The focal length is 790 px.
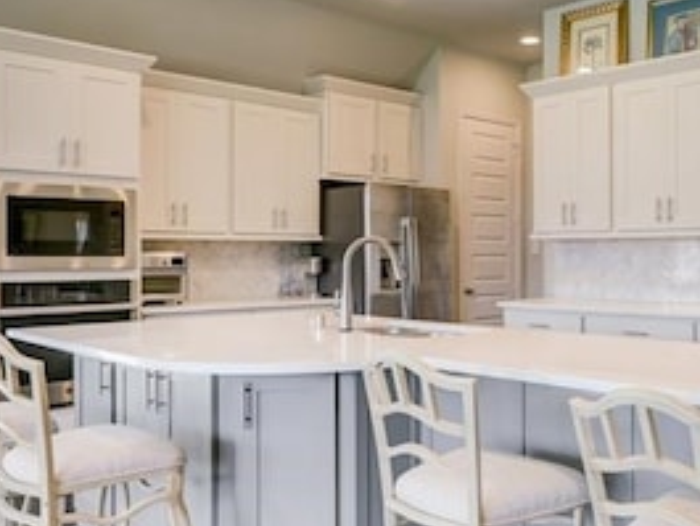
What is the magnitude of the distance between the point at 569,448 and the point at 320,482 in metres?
0.87

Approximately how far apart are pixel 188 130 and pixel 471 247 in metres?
2.54

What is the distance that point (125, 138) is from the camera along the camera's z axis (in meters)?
4.90

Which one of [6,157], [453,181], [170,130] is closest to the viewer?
[6,157]

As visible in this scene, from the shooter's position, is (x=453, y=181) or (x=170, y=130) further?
(x=453, y=181)

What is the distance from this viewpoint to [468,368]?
7.39ft

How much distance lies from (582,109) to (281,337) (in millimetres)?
2895

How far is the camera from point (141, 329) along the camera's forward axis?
3.72m

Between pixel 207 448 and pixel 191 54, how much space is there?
3.49 meters

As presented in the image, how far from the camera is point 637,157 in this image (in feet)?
15.3

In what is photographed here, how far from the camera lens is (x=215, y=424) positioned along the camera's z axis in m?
2.80

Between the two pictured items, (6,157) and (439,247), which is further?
(439,247)

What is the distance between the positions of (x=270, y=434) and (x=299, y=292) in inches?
138

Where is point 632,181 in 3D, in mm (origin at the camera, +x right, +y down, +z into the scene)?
(1787, -517, 4708)

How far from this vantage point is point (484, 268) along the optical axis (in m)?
6.77

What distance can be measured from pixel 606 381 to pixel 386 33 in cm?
497

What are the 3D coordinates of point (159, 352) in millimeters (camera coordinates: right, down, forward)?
(-602, 295, 2761)

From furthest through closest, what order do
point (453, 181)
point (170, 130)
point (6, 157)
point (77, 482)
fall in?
point (453, 181), point (170, 130), point (6, 157), point (77, 482)

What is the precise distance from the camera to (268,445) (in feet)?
8.94

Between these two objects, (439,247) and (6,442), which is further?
(439,247)

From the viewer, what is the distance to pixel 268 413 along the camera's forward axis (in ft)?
8.92

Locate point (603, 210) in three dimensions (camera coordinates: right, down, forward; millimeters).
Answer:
(1651, -343, 4876)

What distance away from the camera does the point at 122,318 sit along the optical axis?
191 inches
